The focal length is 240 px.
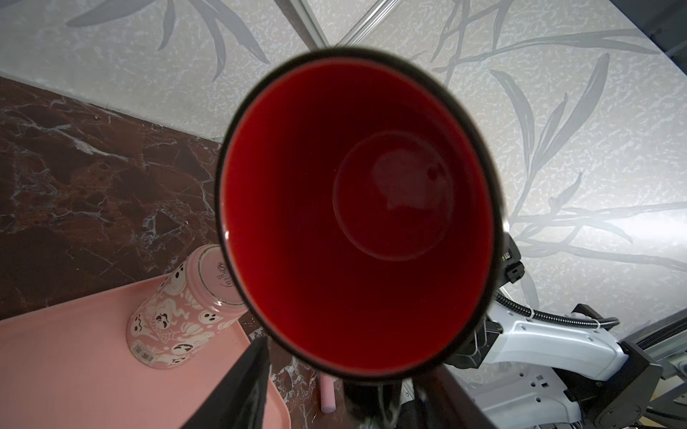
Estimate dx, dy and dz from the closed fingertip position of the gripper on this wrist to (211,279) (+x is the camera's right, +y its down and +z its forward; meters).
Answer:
(-0.136, 0.015, 0.156)

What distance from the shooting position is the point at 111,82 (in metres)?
0.439

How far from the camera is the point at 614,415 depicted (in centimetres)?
30.4

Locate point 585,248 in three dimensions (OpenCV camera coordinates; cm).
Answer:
(60.1, 8.3, 59.3)

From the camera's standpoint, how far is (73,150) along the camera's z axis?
34.0 centimetres

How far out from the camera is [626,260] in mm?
571

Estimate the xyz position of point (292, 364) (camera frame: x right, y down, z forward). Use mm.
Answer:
(-87, 251, 426)

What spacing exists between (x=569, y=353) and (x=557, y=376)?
90 millimetres

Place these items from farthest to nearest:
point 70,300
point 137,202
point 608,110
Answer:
point 608,110 → point 137,202 → point 70,300

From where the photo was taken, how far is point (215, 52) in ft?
1.706

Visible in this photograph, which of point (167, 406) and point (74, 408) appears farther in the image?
point (167, 406)

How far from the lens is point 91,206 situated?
12.41 inches

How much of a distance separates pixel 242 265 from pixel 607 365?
0.450 metres

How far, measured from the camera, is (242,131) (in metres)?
0.069

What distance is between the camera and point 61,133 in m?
0.340

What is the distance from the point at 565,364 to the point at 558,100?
23.33 inches

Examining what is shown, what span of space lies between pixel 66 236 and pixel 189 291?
17.9 cm

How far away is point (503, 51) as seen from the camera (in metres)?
0.629

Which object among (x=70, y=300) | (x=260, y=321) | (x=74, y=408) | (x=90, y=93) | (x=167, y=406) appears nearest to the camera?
(x=260, y=321)

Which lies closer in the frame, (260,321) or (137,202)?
(260,321)

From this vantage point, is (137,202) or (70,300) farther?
(137,202)

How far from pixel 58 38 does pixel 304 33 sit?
459 millimetres

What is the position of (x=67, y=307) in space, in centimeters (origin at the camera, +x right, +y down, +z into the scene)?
(-26.7, 8.6, 23.3)

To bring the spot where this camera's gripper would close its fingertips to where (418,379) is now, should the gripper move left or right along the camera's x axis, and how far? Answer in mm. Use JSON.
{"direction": "right", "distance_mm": 26}

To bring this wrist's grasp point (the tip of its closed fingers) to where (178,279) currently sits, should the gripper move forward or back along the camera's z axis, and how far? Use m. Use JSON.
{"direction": "forward", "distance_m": 0.147}

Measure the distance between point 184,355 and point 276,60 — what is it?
64.7 cm

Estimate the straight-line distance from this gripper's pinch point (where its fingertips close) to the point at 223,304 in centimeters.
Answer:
19.3
